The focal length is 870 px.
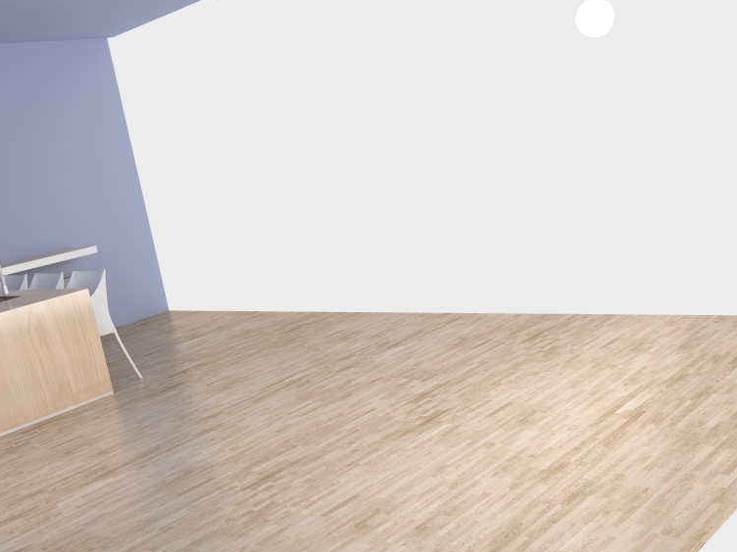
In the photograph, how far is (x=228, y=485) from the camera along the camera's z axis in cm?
366

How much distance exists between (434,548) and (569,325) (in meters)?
2.79

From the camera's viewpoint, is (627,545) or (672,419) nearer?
(627,545)

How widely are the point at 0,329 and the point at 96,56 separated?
3935 millimetres

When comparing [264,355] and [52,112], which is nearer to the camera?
[264,355]

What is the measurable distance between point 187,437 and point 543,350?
2005mm

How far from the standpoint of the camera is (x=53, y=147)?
25.8ft

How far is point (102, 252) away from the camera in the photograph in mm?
8201

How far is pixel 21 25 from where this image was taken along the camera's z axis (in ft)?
22.8

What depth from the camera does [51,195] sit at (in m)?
7.85

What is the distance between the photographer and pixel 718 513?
2.72m

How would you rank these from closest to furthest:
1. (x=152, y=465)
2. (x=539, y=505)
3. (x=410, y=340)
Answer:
(x=539, y=505) < (x=152, y=465) < (x=410, y=340)

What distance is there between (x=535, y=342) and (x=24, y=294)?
3.44 metres

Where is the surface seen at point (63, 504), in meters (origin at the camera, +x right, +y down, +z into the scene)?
(-1.36, 1.02, 3.78)

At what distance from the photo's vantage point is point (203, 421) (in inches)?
184

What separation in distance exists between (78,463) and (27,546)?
3.14ft

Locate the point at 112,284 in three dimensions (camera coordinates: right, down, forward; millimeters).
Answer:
(-2461, 81, 8266)

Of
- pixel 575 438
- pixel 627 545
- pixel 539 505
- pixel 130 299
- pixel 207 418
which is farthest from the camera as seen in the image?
pixel 130 299

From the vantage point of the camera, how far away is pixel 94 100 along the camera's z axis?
819 centimetres

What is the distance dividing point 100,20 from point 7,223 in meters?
1.93

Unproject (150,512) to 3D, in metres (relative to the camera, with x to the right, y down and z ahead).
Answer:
(-0.90, 0.98, 3.52)

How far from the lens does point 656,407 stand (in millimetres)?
3714

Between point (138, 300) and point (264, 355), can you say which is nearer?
point (264, 355)
